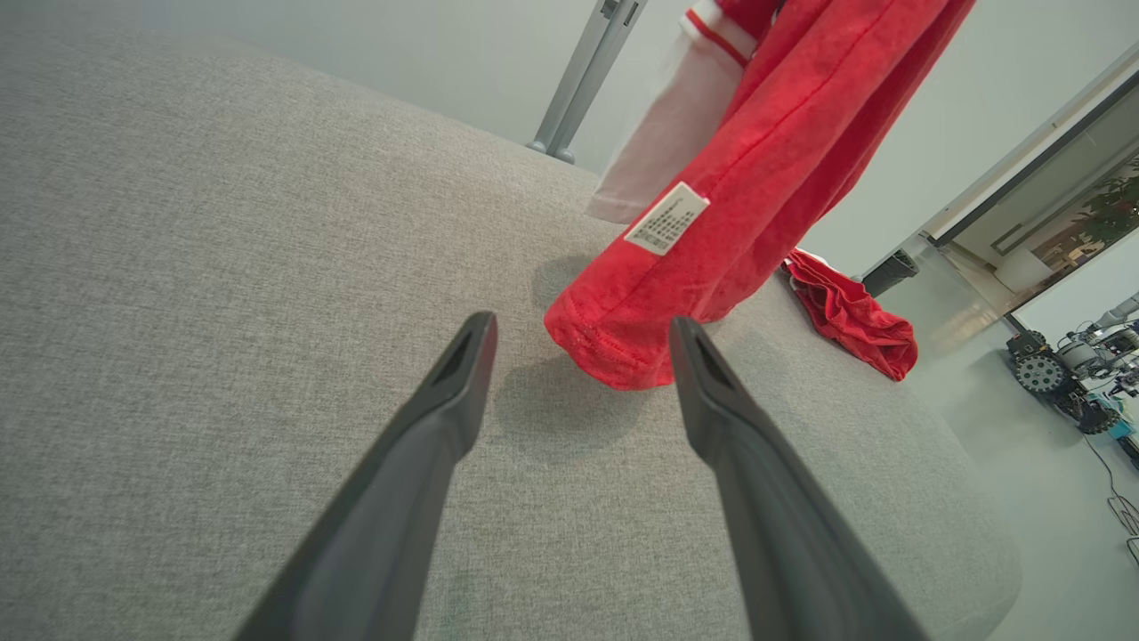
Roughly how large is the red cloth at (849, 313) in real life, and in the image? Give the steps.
Actual size ≈ 16.0 cm
Opposite edges: (792, 278), (917, 356)
Size in pixels = √((917 - 792)² + (356 - 278)²) = 147 px
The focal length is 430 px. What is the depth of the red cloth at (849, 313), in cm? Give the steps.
Distance = focal length × actual size / size in pixels = 430 × 16.0 / 147 = 46.8 cm
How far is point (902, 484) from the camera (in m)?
0.36
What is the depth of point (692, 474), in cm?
25.5
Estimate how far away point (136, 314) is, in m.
0.17
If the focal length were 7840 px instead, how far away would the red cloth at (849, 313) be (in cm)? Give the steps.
Distance = focal length × actual size / size in pixels = 7840 × 16.0 / 147 = 853.3 cm
